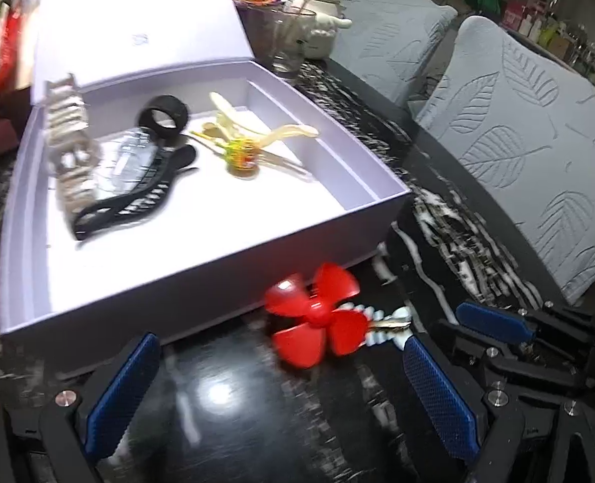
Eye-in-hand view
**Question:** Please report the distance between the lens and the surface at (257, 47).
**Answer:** 12.8 inches.

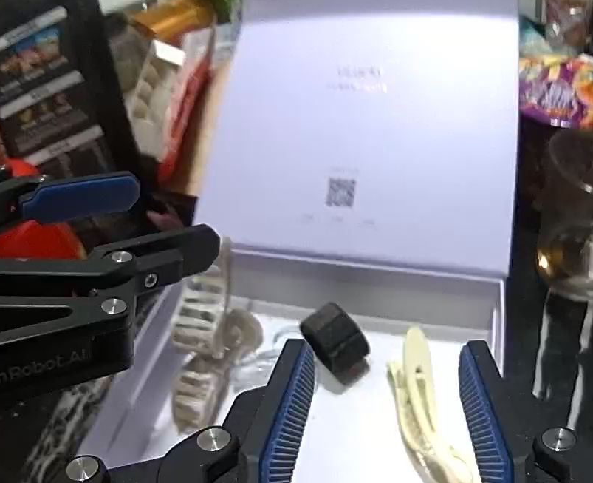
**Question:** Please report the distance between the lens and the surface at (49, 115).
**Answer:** 12.9 inches.

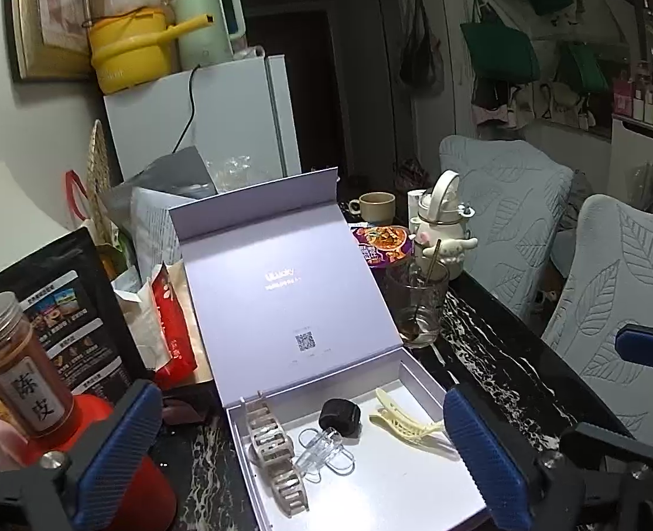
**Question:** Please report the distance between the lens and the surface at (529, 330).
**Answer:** 19.6 inches.

